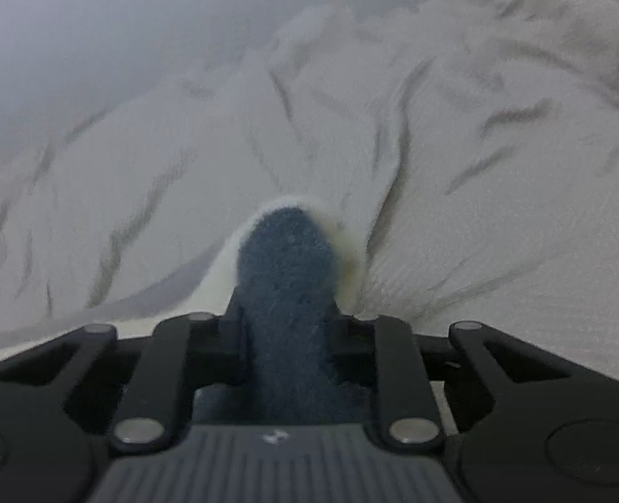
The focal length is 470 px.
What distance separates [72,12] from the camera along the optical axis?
3.353 ft

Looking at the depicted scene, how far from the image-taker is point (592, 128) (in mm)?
264

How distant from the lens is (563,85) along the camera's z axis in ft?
0.961

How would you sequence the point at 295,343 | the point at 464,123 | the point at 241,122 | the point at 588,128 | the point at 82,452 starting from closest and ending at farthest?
the point at 82,452
the point at 295,343
the point at 588,128
the point at 464,123
the point at 241,122

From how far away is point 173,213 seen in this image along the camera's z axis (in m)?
0.375

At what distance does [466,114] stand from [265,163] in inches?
6.51

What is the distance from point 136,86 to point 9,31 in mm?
460

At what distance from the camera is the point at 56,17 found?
1.034m

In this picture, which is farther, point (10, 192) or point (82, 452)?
point (10, 192)

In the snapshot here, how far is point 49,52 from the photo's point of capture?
1107 mm

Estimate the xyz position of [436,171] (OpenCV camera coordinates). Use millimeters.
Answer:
(84, -52, 300)

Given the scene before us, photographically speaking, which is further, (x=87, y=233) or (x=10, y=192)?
(x=10, y=192)

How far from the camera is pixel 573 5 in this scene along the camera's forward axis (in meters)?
0.316

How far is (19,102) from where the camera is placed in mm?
1228

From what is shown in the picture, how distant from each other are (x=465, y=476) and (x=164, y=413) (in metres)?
0.042

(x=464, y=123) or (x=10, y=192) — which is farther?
(x=10, y=192)

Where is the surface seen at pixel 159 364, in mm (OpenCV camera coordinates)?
(-26, 21, 79)

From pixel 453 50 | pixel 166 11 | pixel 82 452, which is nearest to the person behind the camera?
pixel 82 452

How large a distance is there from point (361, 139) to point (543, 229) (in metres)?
0.165

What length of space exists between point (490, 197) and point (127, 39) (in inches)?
43.89

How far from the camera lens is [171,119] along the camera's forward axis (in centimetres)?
53.3

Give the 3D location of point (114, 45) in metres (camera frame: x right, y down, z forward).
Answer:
(-0.515, -0.534, 1.083)

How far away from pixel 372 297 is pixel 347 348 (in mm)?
150
